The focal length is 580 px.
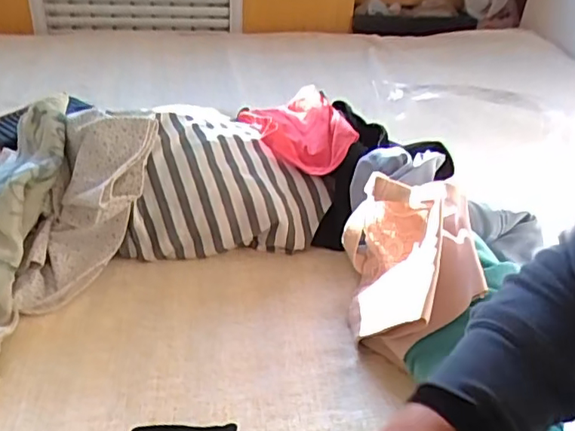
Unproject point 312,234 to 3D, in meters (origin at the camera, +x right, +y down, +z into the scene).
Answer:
(0.036, 0.027, 0.814)

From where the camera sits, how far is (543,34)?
1.125 meters

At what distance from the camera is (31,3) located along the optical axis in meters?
1.480

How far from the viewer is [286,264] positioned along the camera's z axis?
0.794m

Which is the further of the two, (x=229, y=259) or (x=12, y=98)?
(x=12, y=98)

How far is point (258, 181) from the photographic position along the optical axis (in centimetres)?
77.3

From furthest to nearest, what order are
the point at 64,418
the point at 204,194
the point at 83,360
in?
1. the point at 204,194
2. the point at 83,360
3. the point at 64,418

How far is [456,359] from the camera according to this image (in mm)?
368

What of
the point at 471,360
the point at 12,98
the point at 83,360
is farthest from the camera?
the point at 12,98

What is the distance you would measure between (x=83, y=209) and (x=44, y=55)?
0.615 meters

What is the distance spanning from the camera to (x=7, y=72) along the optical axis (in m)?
1.093

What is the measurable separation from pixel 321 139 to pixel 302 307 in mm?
239

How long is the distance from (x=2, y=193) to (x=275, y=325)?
0.345 m

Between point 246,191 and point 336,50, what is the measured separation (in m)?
0.642

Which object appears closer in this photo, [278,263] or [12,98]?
[278,263]

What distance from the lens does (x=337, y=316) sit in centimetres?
71.3

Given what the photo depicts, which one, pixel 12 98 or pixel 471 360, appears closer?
pixel 471 360

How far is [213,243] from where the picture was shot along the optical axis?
77.6 cm

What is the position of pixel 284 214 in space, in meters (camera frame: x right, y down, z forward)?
(-0.004, -0.002, 0.782)

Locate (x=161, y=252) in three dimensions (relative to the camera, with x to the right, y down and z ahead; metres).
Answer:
(-0.167, 0.050, 0.763)

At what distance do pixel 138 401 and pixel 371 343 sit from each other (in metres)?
0.264

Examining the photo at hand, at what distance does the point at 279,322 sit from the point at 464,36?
788 mm

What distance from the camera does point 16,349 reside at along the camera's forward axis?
62.1 cm
